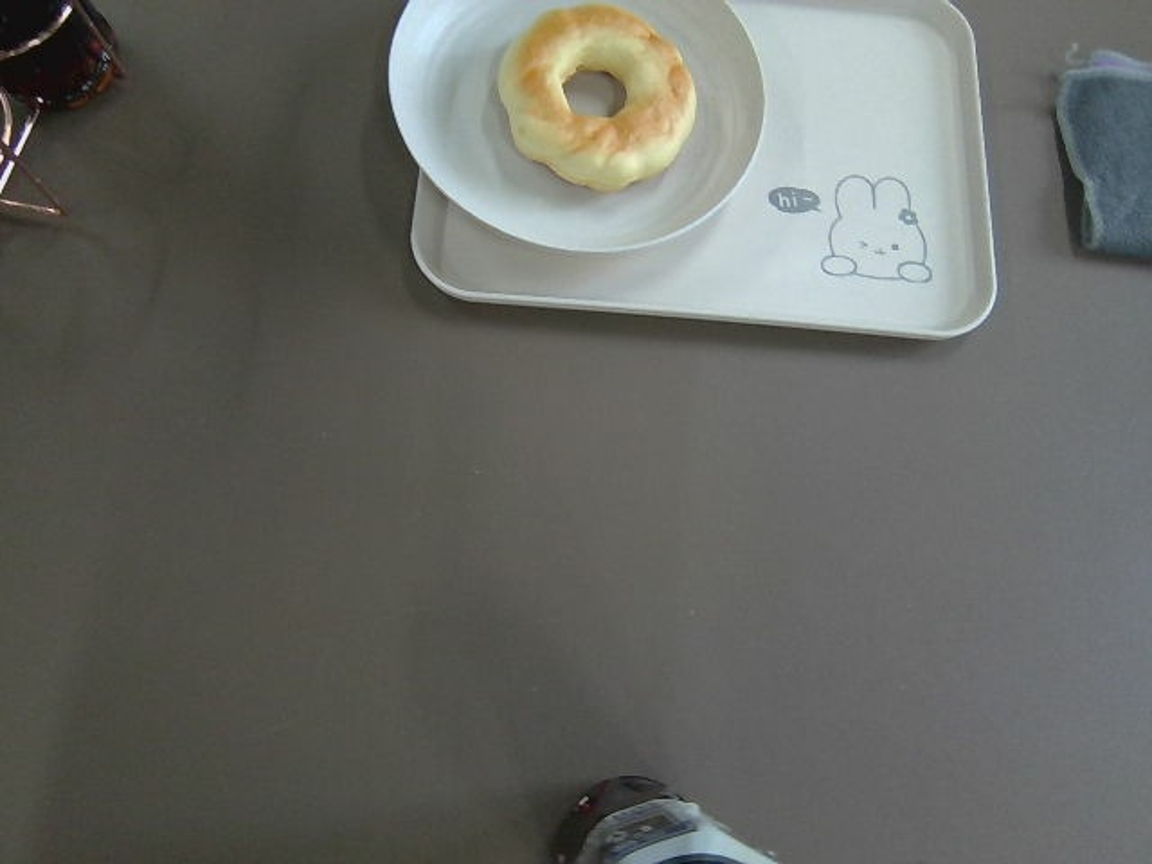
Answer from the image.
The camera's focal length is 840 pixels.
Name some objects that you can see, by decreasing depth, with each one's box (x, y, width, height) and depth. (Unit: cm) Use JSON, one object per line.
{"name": "gray cloth", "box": [1057, 50, 95, 207], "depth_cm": 47.8}
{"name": "white tray", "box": [412, 0, 583, 338], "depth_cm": 46.0}
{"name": "white plate", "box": [389, 0, 376, 252], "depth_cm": 45.7}
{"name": "donut", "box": [499, 4, 198, 189], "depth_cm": 43.4}
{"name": "dark glass jar", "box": [0, 0, 117, 110], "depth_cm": 42.2}

